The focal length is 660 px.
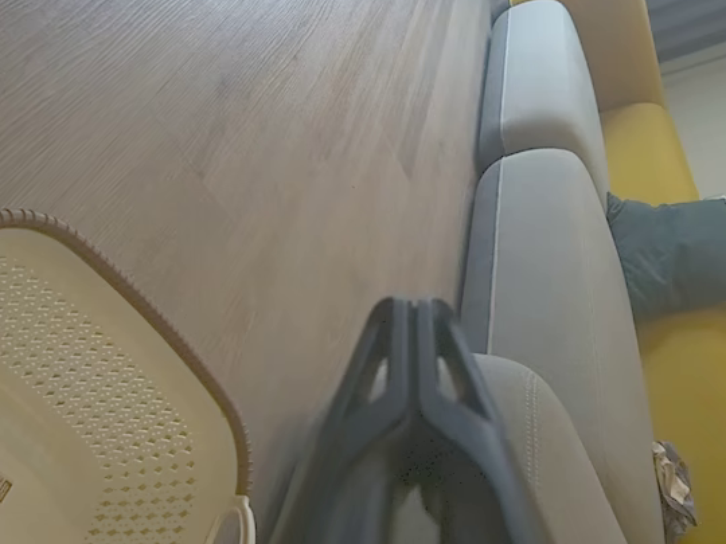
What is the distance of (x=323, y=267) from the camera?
40.84 inches

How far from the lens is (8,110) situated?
602mm

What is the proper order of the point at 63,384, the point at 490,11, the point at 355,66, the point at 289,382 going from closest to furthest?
the point at 63,384 < the point at 289,382 < the point at 355,66 < the point at 490,11

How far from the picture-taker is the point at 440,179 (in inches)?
63.93

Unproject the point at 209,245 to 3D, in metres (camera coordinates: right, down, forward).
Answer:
(-0.182, -0.033, 0.809)

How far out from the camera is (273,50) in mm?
1035

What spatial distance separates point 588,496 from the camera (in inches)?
27.88

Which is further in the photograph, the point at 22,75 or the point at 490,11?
the point at 490,11

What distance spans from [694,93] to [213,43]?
2.87m

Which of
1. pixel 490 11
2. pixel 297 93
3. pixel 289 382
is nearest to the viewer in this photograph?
pixel 289 382

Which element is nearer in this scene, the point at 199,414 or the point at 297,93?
the point at 199,414

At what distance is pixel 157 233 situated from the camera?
0.74 meters

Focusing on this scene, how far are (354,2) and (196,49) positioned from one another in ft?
2.05

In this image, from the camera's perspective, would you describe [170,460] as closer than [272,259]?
Yes

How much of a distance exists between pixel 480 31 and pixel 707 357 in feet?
4.80

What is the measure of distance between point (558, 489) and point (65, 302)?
48.4 cm

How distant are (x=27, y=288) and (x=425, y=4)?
1.63 metres

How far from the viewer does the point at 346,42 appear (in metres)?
1.29

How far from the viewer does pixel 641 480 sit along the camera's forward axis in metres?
1.19

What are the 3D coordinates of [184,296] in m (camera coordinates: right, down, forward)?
(-0.195, 0.026, 0.754)

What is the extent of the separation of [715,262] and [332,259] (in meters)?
1.30

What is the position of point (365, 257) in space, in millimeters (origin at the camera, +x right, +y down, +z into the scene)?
(4, -27, 1174)

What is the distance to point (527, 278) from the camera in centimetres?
142.7
